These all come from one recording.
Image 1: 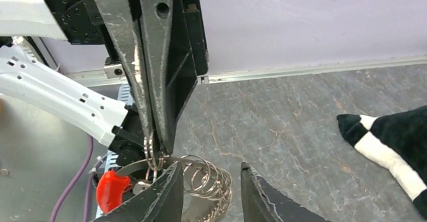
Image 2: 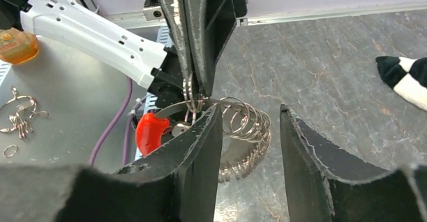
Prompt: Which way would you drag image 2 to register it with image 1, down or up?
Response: Down.

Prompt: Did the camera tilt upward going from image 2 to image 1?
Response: Yes.

